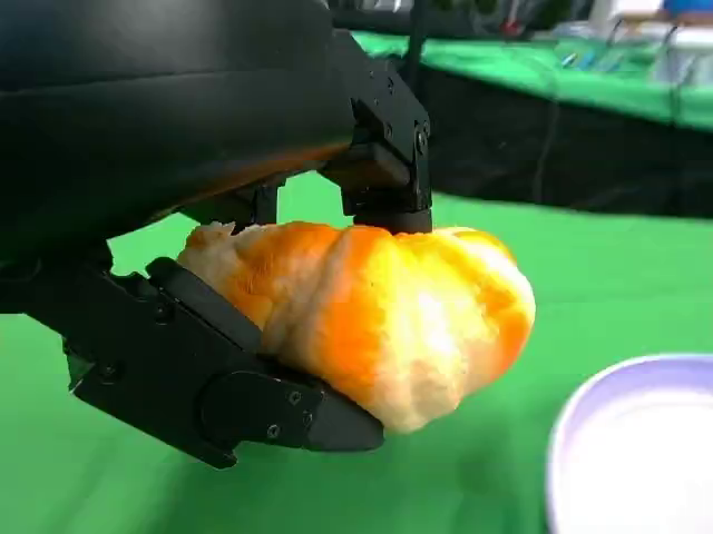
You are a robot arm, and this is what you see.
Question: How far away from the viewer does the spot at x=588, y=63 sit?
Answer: 78.4cm

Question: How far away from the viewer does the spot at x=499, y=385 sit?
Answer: 23.1cm

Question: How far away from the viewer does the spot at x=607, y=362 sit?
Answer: 25.1cm

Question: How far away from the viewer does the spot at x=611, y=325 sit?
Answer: 28.3cm

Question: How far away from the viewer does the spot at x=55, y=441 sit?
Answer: 18.5cm

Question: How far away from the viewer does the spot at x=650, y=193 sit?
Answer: 72.0cm

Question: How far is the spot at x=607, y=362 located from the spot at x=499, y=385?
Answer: 7.2cm

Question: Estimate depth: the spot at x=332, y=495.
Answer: 17.3cm

